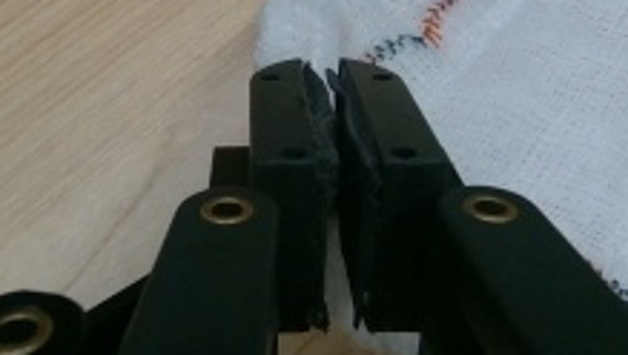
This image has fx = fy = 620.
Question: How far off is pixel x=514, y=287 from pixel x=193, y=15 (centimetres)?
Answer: 10.4 cm

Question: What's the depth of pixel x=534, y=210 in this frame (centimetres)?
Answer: 7.8 cm

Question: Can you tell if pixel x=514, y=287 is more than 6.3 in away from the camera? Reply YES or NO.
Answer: NO

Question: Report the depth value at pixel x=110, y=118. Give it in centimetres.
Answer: 13.0 cm

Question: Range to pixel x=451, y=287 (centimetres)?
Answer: 7.4 cm

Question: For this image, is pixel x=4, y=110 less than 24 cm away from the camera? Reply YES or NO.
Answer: YES

